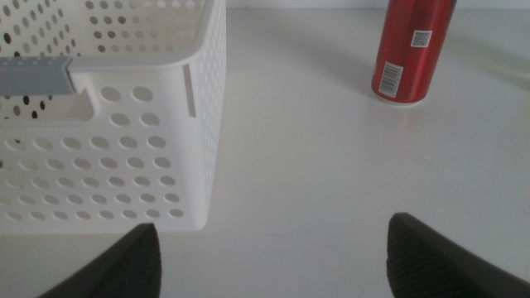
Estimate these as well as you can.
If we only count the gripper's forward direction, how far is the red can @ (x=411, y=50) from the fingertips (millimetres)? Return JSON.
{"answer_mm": 237}
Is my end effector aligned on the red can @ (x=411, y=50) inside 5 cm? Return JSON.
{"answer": false}
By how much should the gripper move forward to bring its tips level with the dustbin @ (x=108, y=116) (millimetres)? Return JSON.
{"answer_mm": 97}
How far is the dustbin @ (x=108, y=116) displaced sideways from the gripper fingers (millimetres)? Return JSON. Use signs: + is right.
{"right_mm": -89}
